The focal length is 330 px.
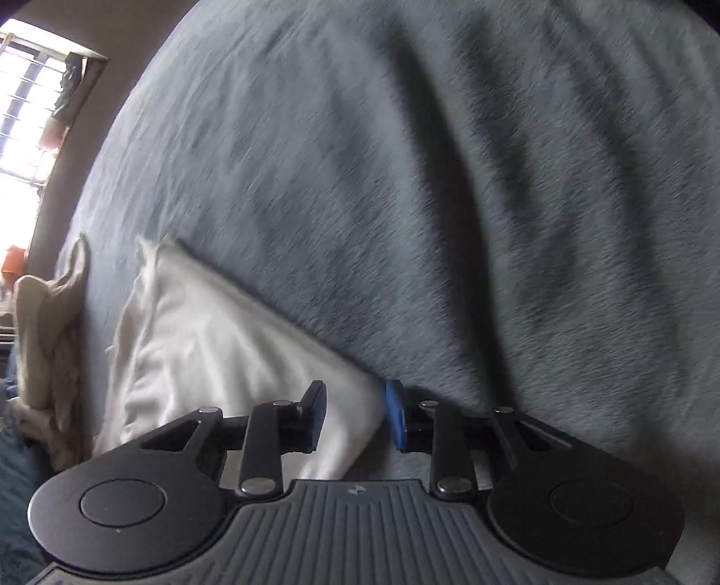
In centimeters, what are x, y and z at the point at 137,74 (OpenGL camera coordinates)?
(-100.5, 108.0, -100.2)

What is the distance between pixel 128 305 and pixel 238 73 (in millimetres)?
289

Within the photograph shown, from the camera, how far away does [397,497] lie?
0.179 ft

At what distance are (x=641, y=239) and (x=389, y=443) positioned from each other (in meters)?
0.156

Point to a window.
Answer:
(32, 126)

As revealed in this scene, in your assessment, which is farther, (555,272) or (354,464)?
(354,464)

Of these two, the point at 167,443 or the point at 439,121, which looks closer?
the point at 167,443

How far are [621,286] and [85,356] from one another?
2.248 feet

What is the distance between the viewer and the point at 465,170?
15.9cm

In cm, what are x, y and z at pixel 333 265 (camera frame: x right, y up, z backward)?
(-1.3, 2.6, -19.5)

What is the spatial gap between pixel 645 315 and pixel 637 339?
1.1cm

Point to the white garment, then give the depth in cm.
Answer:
[216, 351], 21.4 cm

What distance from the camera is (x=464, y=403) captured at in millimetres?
148

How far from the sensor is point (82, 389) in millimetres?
453

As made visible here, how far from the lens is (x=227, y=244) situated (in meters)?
0.251

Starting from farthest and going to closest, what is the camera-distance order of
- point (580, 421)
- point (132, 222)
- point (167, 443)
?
point (132, 222), point (580, 421), point (167, 443)

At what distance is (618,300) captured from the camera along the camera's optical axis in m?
0.116

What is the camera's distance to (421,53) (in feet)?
0.586

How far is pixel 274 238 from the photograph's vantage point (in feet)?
0.732
